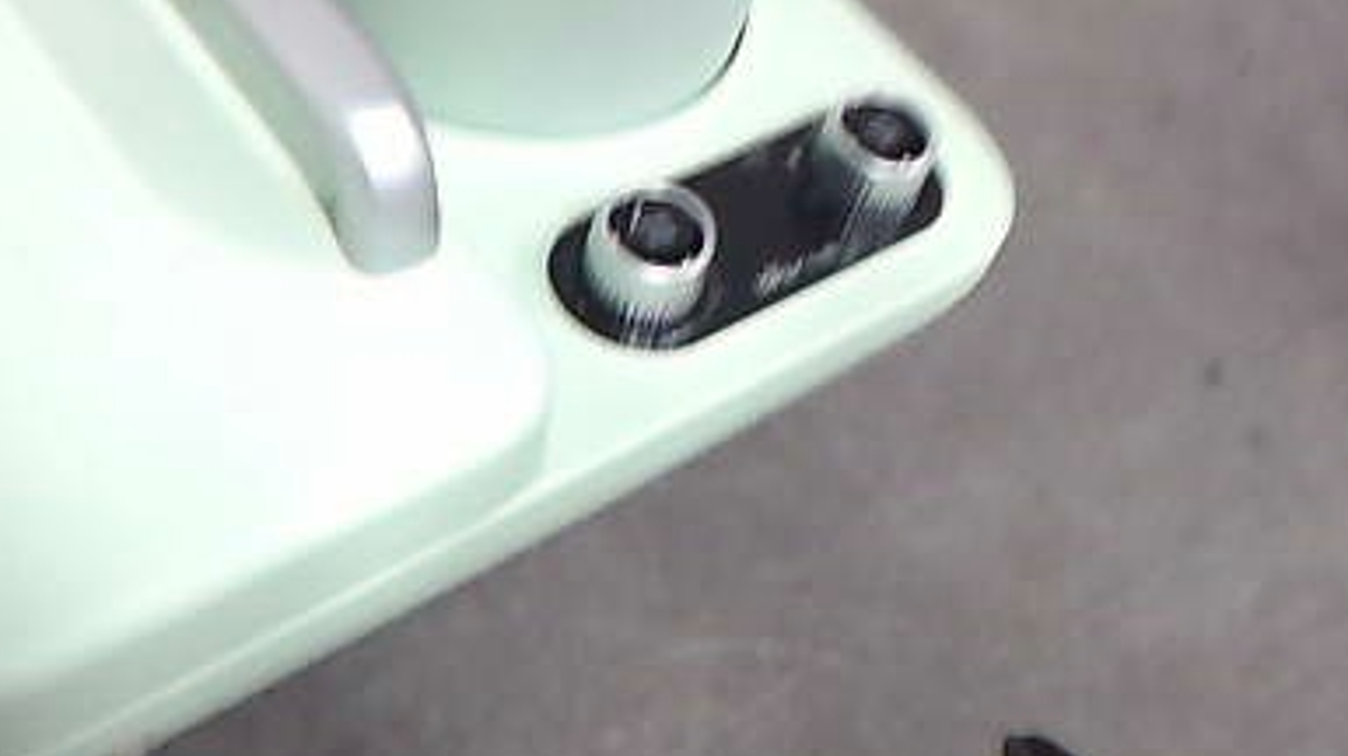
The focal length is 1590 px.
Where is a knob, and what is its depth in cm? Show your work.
Pixel: (649, 246)
Edges: (651, 187), (651, 327)
Size in the image = 327 - 187 = 140 px
Real size ≈ 3.8 cm
Distance = focal length * real size / size in the image = 1590 * 3.8 / 140 = 43.2 cm
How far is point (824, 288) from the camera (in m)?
0.438
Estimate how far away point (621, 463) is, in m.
0.402
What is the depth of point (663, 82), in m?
0.450
